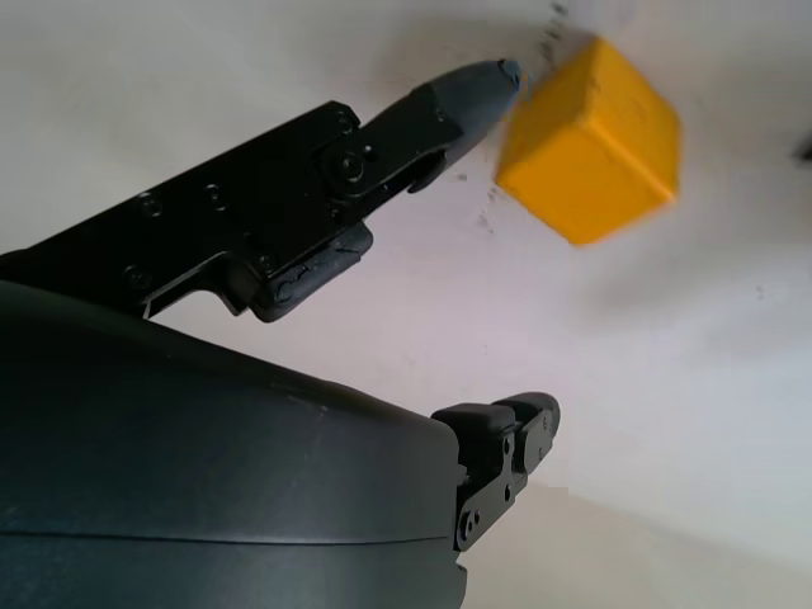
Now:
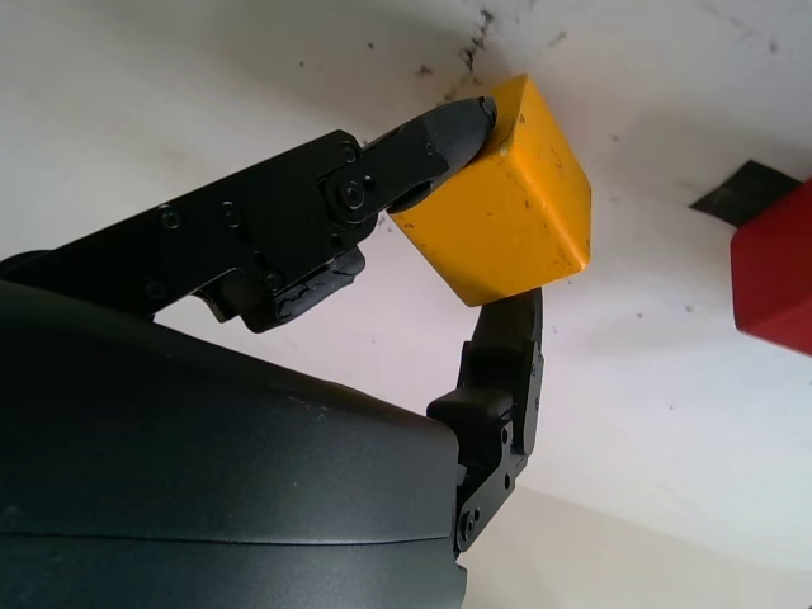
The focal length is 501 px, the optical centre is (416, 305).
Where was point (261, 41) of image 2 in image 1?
[371, 71]
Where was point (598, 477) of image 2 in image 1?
[743, 510]
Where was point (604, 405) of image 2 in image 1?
[735, 413]
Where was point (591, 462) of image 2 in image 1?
[732, 489]
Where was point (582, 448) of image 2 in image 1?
[718, 471]
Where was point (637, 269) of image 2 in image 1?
[746, 242]
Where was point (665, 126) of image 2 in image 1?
[749, 79]
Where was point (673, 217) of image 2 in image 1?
[775, 177]
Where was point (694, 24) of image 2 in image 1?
out of view
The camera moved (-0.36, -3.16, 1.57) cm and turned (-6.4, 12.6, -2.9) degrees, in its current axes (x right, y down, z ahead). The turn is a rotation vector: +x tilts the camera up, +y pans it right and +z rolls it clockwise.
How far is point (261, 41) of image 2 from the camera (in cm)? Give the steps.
In image 1: (371, 71)
Lens distortion: small
Corrected for the turn = (371, 71) rotated by (6.4, -12.6, 2.9) degrees = (264, -19)
Parallax in y = -19 − 41 = -60 px
Pixels from centre = -19 − 305 = -324 px
Depth = (focal length × move down − pixels from centre × move ahead) ÷ parallax = (501 × (-3.16) − (-324) × 1.57) ÷ (-60) = (-1583.16 − (-508.68)) ÷ (-60) = -1074.48 ÷ (-60) = 17.9 cm
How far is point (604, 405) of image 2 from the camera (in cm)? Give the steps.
In image 1: (735, 413)
Lens distortion: small
Corrected for the turn = (735, 413) rotated by (6.4, -12.6, 2.9) degrees = (590, 359)
Parallax in y = 359 − 405 = -46 px
Pixels from centre = 359 − 305 = 54 px
Depth = (focal length × move down − pixels from centre × move ahead) ÷ parallax = (501 × (-3.16) − 54 × 1.57) ÷ (-46) = (-1583.16 − 84.78) ÷ (-46) = -1667.94 ÷ (-46) = 36.3 cm
